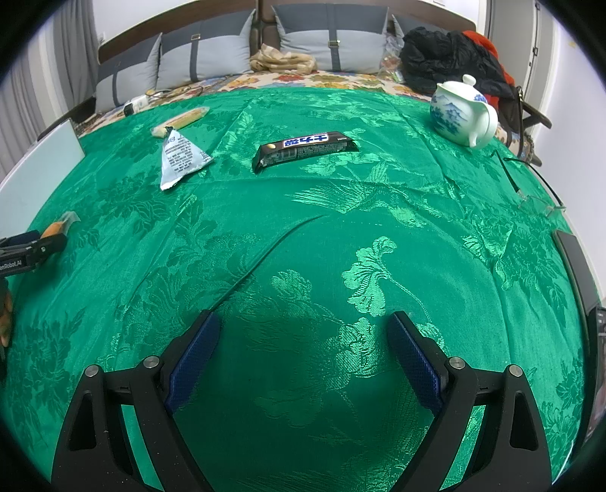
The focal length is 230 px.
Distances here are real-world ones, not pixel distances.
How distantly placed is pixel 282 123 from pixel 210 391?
28.7 centimetres

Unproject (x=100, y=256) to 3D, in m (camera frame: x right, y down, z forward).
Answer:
(-0.171, 0.004, 0.146)

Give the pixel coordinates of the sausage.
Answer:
[57,227]

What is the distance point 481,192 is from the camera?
18.5 centimetres

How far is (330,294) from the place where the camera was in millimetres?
126

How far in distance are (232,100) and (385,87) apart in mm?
691

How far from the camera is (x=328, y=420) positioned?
0.086 m

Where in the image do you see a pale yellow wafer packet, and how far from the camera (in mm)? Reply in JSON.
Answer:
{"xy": [181, 120], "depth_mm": 283}

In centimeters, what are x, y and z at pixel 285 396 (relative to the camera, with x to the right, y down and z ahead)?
(-0.7, 6.8, 9.4)

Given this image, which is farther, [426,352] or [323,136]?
[323,136]

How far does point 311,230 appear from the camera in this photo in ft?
0.504

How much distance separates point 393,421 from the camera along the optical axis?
0.274ft

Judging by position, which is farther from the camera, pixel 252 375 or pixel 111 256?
pixel 111 256

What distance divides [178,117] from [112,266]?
0.885 ft

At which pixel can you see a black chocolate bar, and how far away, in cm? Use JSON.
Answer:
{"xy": [305, 149], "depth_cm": 20.0}

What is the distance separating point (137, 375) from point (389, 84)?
1.107 meters

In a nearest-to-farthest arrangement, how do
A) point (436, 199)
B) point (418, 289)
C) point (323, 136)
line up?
point (418, 289) < point (436, 199) < point (323, 136)

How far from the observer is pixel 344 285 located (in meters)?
0.129

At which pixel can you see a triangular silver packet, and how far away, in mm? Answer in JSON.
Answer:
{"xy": [180, 159], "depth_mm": 181}

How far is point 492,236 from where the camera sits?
0.149m

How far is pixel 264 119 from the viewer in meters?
0.278
